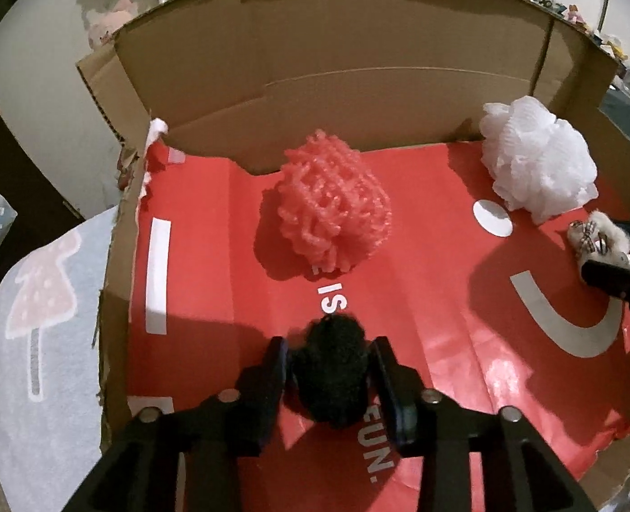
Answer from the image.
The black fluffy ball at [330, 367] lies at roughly 97 mm from the camera.
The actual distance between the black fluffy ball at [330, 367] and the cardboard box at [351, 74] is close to 153 mm.
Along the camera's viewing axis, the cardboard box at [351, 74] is 135 mm out.
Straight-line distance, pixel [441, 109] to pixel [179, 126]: 173 mm.
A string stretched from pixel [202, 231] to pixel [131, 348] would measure 69 mm.
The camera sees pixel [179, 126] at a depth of 137 mm.
